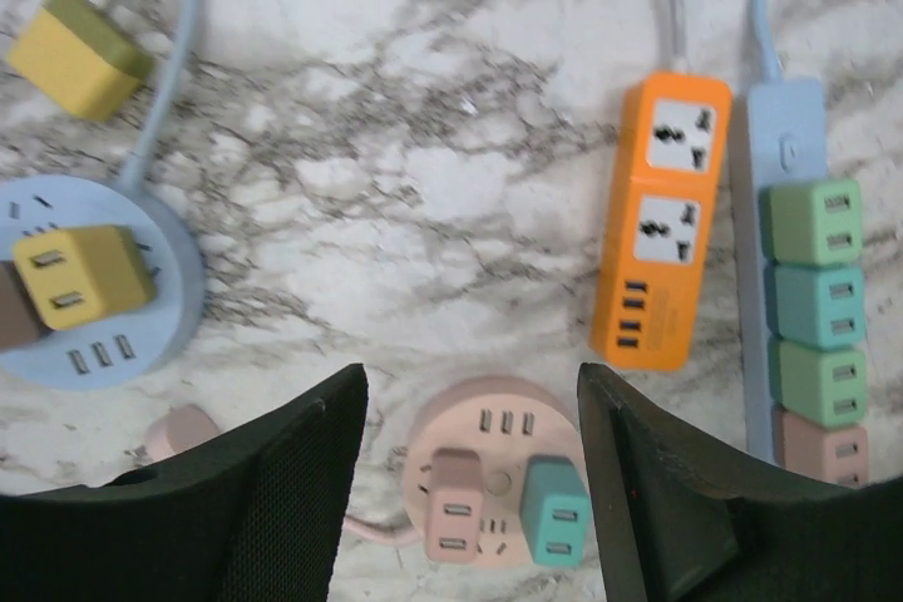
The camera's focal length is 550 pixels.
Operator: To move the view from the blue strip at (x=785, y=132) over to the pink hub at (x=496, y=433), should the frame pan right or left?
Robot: Left.
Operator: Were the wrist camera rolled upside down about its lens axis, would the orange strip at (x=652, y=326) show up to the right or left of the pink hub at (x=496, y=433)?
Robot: Left.
